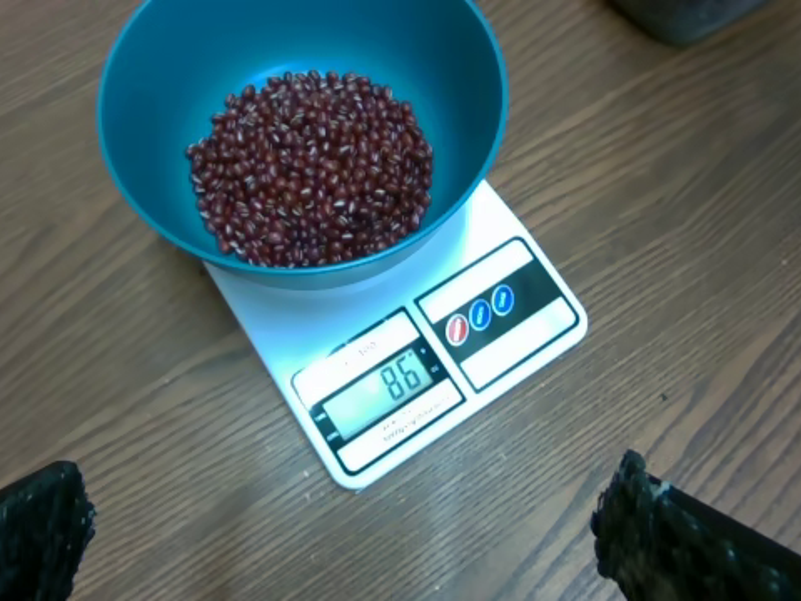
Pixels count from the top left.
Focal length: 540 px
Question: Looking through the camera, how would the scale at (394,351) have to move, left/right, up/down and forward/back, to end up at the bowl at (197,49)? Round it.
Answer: left 10 cm, up 15 cm, back 0 cm

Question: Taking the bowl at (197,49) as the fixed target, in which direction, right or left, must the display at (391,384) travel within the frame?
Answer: left

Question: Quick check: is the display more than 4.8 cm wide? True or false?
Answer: false

